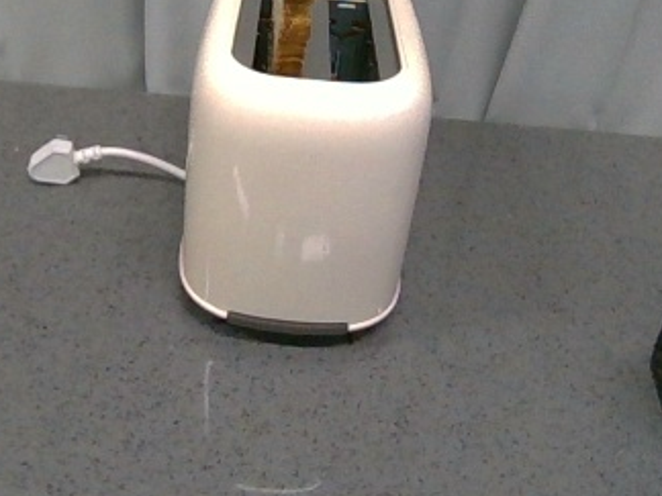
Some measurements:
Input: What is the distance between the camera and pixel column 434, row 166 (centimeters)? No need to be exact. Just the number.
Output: 68
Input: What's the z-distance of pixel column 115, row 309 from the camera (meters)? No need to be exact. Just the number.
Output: 0.50
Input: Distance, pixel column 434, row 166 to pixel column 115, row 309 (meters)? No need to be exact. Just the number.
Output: 0.30
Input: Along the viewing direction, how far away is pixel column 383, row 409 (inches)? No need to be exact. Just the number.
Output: 18
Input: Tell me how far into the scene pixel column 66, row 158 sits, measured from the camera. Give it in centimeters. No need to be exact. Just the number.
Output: 58
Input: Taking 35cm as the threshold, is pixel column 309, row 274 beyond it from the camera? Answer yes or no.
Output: yes
